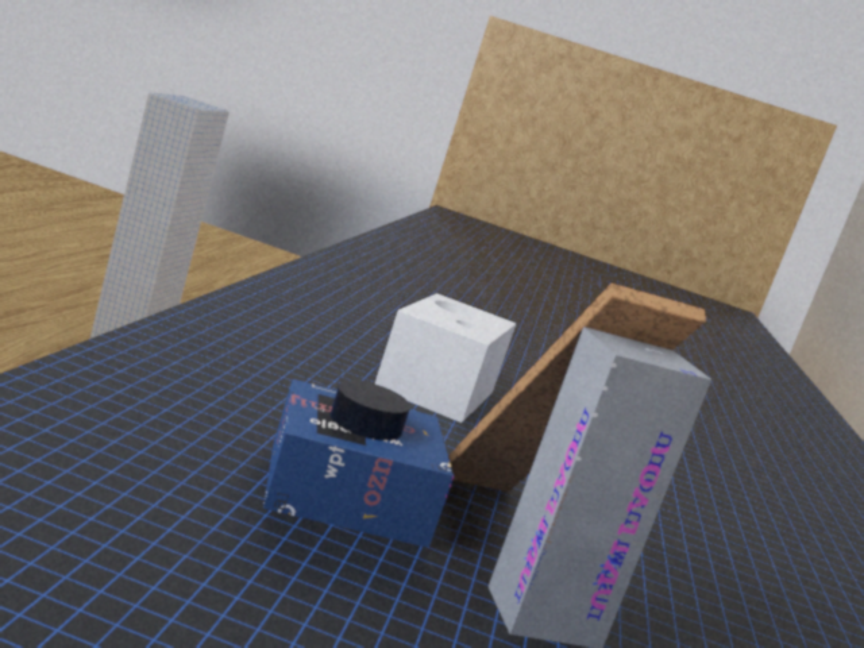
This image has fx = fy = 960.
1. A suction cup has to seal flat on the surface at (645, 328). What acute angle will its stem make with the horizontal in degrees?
41 degrees
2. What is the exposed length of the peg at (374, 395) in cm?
1.5 cm
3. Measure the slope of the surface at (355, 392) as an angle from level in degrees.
1 degree
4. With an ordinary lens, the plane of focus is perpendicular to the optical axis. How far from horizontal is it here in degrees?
77 degrees
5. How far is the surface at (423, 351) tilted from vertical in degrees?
0 degrees
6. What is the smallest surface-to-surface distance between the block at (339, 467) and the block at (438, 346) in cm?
12.3 cm
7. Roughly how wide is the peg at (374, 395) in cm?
3.8 cm
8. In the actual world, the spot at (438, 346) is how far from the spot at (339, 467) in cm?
21.4 cm
